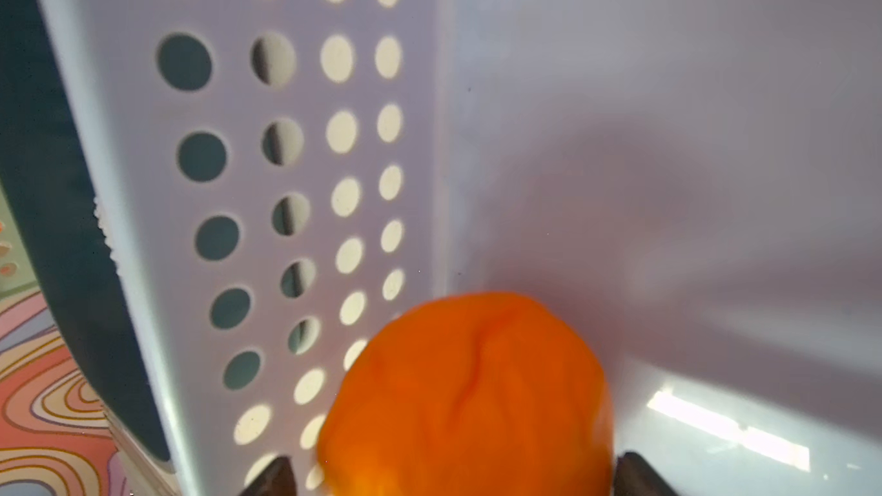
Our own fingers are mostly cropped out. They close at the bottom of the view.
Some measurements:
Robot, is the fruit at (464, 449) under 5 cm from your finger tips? yes
